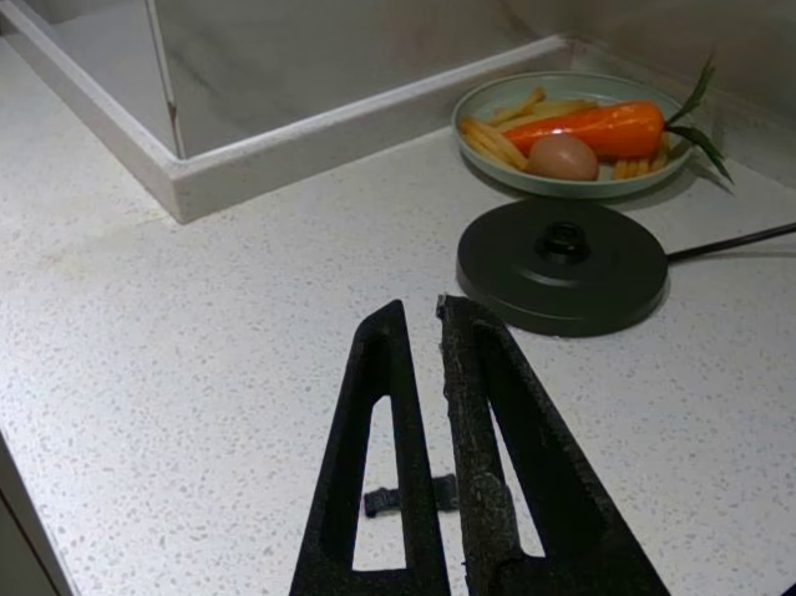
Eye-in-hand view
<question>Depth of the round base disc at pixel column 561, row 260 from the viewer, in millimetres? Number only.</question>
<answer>544</answer>
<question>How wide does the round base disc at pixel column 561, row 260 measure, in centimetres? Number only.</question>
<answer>13.9</answer>
